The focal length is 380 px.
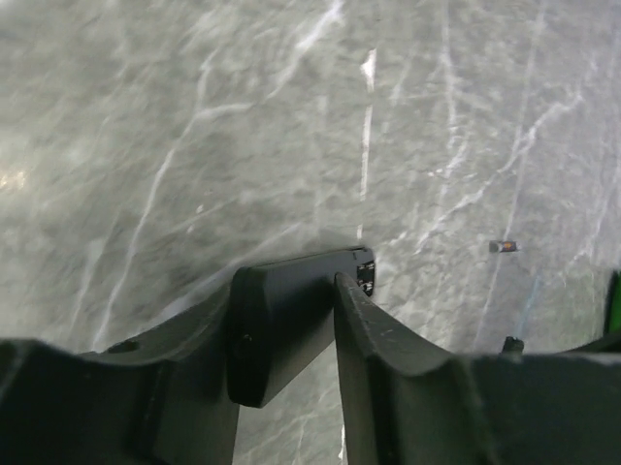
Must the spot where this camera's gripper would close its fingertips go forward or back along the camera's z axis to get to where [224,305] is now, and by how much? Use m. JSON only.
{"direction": "back", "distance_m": 0.040}

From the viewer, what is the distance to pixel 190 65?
175 millimetres

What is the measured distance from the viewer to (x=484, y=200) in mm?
329

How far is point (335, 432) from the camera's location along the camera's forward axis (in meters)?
0.233

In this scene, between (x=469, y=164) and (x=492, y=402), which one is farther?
(x=469, y=164)

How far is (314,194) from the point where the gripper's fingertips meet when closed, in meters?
0.081

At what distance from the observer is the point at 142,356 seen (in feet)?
0.219

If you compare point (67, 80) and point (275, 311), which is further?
point (67, 80)

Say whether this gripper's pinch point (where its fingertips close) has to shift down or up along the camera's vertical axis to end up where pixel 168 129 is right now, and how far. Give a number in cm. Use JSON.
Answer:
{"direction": "up", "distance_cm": 6.5}

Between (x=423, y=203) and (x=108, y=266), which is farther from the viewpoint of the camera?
(x=423, y=203)

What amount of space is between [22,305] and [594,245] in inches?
23.61

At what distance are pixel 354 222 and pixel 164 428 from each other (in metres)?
0.187

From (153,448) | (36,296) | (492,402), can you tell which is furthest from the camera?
(36,296)

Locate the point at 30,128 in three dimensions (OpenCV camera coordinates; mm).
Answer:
(-104, -40, 140)

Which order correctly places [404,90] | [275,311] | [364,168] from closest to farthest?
[275,311], [364,168], [404,90]

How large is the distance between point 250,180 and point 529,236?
1.034 feet

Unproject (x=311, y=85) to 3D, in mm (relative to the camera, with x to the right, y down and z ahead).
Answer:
(2, -85, 216)

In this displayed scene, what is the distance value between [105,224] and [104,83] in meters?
0.058

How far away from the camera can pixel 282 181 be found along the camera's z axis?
206 mm

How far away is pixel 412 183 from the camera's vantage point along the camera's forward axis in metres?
0.271

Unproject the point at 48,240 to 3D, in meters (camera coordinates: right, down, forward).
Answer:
(-0.100, 0.002, 0.144)

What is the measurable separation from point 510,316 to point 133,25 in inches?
14.80

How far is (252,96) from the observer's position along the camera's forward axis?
19.4 cm

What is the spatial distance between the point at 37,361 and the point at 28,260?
5.13 inches

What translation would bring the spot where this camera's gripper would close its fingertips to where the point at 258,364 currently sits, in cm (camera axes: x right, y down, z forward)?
(-0.9, 2.1, -3.8)

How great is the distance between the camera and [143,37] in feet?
0.532

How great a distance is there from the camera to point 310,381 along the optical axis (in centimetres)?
22.0
